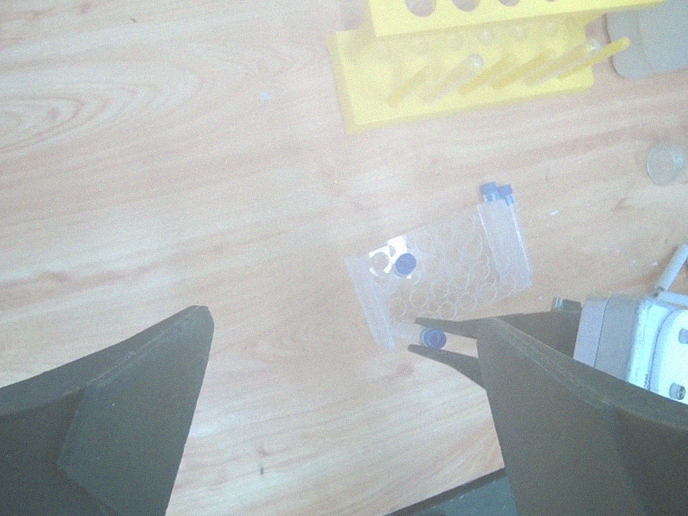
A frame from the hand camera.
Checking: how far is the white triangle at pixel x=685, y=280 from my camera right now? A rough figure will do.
18 inches
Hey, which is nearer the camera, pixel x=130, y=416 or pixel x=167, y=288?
pixel x=130, y=416
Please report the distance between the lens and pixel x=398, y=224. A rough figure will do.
15 inches
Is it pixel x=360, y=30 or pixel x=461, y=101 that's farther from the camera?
pixel x=461, y=101
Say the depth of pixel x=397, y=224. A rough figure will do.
15 inches
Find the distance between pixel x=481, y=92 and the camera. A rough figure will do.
15 inches
